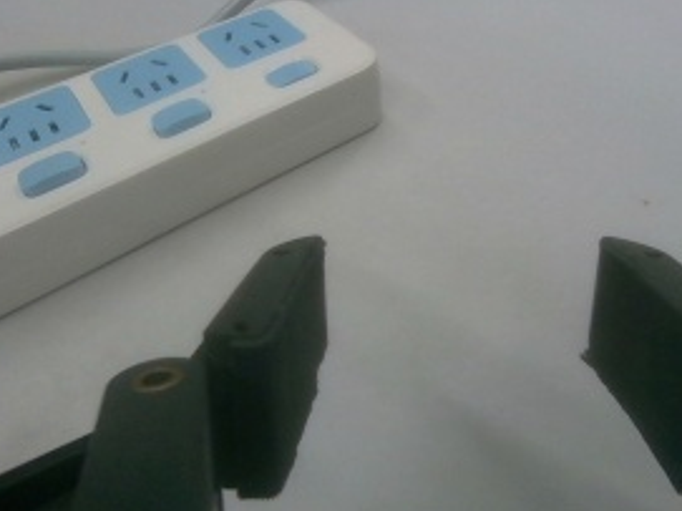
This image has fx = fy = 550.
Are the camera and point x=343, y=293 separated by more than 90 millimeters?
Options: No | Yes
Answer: Yes
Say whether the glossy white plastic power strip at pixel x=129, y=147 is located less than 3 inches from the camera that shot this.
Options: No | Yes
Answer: No
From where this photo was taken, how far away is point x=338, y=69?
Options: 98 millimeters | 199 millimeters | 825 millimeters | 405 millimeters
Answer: 199 millimeters
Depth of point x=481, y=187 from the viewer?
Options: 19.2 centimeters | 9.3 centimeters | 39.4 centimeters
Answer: 19.2 centimeters
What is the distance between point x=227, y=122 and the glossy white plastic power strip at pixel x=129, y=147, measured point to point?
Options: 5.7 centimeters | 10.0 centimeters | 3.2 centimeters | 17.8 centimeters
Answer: 3.2 centimeters
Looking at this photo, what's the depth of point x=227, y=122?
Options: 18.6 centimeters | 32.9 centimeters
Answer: 18.6 centimeters
